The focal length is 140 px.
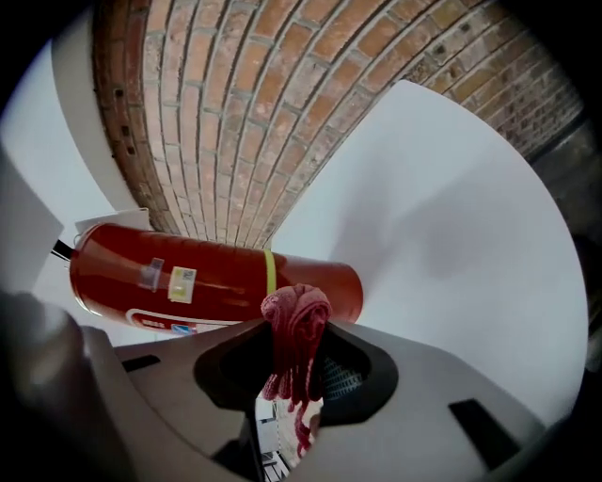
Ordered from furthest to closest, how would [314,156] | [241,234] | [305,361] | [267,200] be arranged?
[241,234], [267,200], [314,156], [305,361]

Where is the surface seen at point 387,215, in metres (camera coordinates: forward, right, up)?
(0.195, 0.137, 0.052)

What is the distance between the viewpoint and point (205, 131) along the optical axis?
0.27 meters

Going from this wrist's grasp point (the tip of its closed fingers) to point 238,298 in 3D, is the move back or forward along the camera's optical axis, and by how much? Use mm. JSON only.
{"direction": "forward", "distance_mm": 25}

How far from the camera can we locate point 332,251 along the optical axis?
0.30m

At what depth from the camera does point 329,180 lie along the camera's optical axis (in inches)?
13.98

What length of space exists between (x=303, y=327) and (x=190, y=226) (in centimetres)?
84.2

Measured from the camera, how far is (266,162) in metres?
0.38

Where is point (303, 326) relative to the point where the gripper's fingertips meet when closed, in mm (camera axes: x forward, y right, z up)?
(-24, 11, 5)

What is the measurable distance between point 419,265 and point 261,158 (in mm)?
442

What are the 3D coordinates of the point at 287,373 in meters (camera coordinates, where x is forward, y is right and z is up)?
(0.078, -0.007, -0.084)

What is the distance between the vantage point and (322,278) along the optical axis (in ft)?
0.62

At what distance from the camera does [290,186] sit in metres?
0.47

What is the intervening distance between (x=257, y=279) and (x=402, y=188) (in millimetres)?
233

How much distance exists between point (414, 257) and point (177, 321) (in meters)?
0.27

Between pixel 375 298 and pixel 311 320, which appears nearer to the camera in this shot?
pixel 311 320

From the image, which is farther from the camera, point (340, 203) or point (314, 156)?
point (314, 156)

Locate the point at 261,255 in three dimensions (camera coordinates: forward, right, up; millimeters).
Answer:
(174, -44, -9)

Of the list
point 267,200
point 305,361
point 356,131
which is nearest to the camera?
point 305,361

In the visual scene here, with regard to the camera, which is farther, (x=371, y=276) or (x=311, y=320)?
(x=371, y=276)

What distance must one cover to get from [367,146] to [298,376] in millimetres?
372

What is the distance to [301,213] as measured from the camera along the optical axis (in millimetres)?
486

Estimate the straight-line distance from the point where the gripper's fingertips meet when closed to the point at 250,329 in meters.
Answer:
0.04

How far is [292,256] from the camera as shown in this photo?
0.670ft

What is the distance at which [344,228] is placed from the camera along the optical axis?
10.94 inches

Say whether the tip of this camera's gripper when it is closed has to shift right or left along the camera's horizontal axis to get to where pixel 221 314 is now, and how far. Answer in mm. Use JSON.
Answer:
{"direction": "left", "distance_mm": 67}

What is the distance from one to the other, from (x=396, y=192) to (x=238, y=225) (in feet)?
2.20
